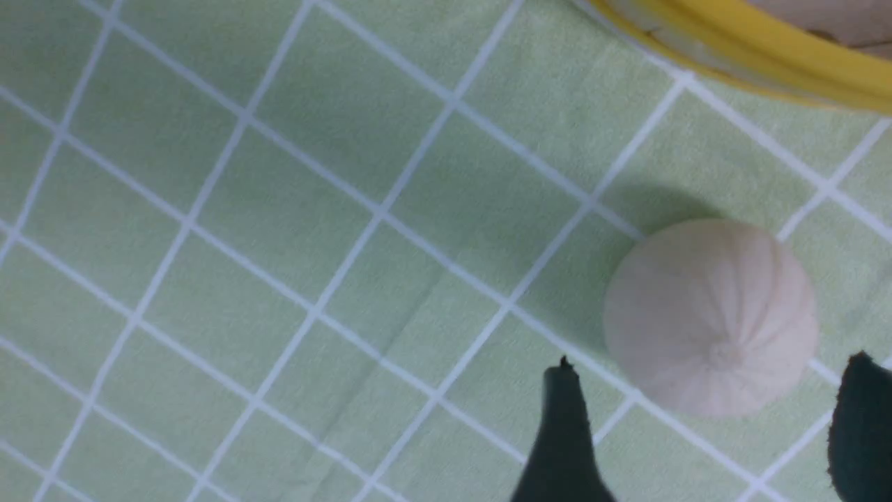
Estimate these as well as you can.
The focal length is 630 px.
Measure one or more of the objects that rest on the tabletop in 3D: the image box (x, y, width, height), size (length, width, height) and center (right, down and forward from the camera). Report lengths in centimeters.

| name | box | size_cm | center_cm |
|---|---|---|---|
| pale pink round object | [603, 220, 217, 197] | [4.7, 4.6, 3.7] | [6.6, 1.4, 16.1] |

